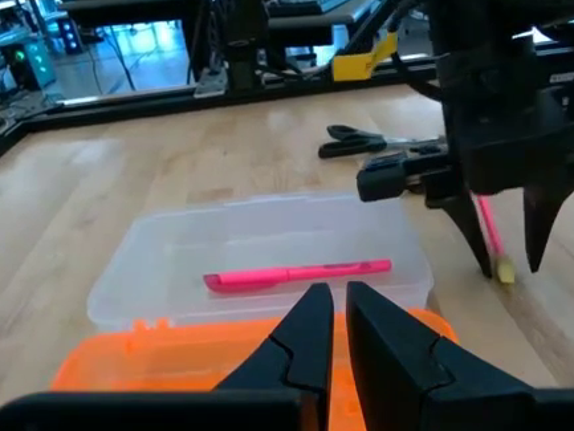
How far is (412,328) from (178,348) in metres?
0.207

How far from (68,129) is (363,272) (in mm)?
593

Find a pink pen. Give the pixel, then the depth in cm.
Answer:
(298, 275), 31.2 cm

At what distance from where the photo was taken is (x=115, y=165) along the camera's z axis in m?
0.554

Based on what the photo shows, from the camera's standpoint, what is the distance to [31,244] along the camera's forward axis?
0.413 meters

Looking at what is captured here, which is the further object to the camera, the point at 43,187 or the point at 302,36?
the point at 302,36

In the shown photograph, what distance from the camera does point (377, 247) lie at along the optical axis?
336 mm

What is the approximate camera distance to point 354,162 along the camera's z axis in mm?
479

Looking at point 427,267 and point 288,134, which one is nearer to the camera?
point 427,267

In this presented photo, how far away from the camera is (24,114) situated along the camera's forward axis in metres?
0.732

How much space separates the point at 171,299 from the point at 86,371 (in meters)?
0.081

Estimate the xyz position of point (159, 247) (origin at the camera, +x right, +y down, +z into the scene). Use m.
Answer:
(-0.110, 0.028, 0.372)

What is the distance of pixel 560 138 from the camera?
0.212 metres

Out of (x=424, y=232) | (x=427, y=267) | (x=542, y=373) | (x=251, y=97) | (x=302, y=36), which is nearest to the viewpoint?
(x=542, y=373)

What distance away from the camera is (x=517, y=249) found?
320 millimetres

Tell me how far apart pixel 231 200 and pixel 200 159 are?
0.123 m

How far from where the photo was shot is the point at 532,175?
0.728 feet

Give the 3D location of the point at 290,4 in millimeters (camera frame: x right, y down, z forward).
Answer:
(9, -479, 978)
